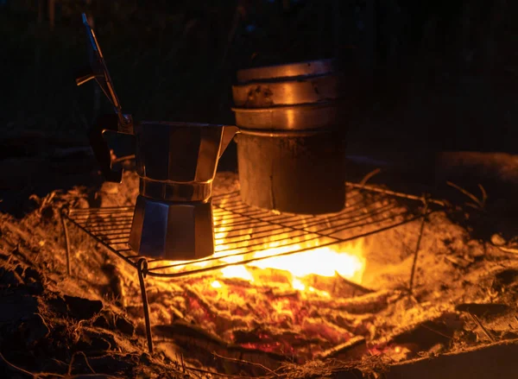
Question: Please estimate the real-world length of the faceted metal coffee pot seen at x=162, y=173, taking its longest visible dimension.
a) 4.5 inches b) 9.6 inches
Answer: b)

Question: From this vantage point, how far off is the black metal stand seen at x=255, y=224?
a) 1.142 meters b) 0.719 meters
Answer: b)

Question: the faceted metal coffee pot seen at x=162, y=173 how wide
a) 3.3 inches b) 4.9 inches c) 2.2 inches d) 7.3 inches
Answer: b)

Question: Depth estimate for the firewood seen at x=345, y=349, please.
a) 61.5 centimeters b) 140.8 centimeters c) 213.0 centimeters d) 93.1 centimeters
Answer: a)

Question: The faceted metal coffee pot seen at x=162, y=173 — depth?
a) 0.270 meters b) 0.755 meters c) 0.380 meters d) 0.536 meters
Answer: d)

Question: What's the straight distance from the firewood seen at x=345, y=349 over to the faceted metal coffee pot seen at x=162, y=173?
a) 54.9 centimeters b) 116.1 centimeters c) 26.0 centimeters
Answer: c)

